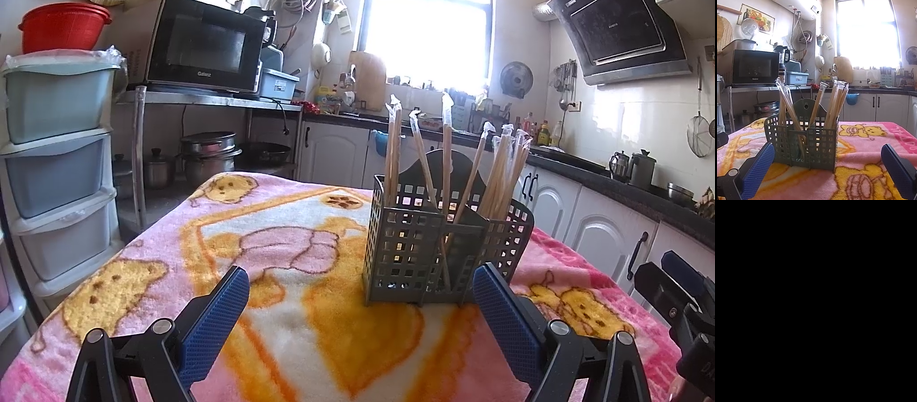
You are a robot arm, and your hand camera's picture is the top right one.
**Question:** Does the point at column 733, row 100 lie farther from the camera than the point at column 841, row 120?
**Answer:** No.

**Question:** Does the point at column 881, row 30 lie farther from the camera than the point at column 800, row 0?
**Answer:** Yes.

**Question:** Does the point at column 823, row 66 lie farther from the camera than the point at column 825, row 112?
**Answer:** Yes.

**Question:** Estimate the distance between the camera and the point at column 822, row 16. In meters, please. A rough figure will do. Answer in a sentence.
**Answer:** The camera is separated from the point at column 822, row 16 by 2.3 m.

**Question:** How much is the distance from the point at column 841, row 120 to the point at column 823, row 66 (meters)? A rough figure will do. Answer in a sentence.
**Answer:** As the crow flies, the point at column 841, row 120 to the point at column 823, row 66 is 1.1 m.

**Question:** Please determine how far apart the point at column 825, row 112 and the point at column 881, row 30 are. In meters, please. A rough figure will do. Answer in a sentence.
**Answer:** Going straight from the point at column 825, row 112 to the point at column 881, row 30 covers 2.3 m.

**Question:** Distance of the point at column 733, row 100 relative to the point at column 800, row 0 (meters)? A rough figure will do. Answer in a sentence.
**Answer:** The estimated distance from the point at column 733, row 100 to the point at column 800, row 0 is 1.5 m.

